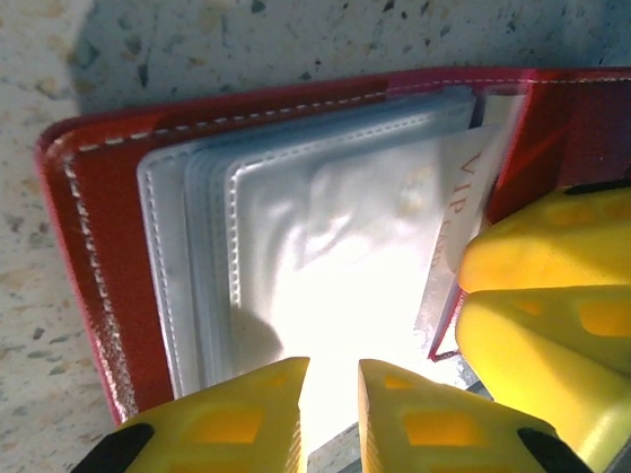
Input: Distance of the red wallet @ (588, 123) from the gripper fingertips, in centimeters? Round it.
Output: 9 cm
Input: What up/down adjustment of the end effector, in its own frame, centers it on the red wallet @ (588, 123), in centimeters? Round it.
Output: up by 4 cm
